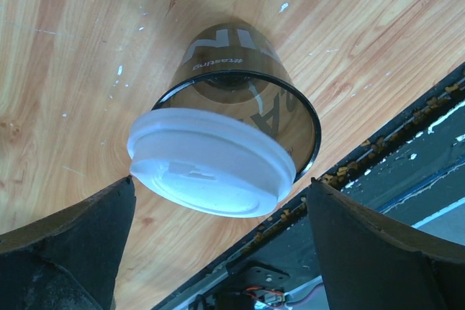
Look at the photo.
In camera coordinates, the white lid seen at 208,161 has a depth of 121 millimetres.
To line the gripper up with the white lid seen at 208,161, it needs to move 4 millimetres to the left.
